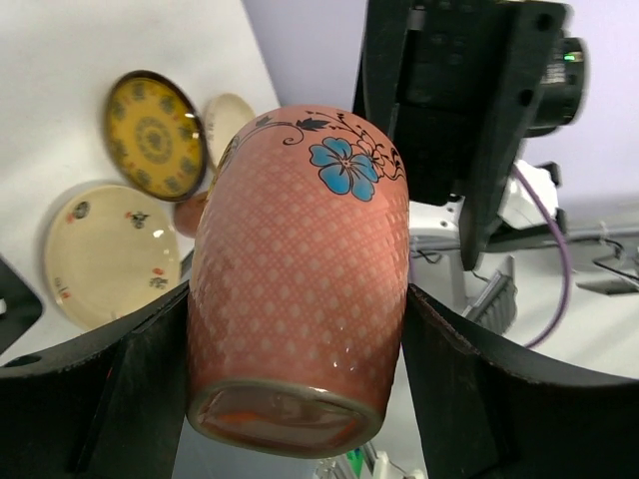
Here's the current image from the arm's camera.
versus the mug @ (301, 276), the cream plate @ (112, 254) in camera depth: farther
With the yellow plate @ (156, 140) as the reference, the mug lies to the right in the picture.
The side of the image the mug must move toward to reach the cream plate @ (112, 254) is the left.
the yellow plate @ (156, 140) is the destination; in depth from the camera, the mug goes farther
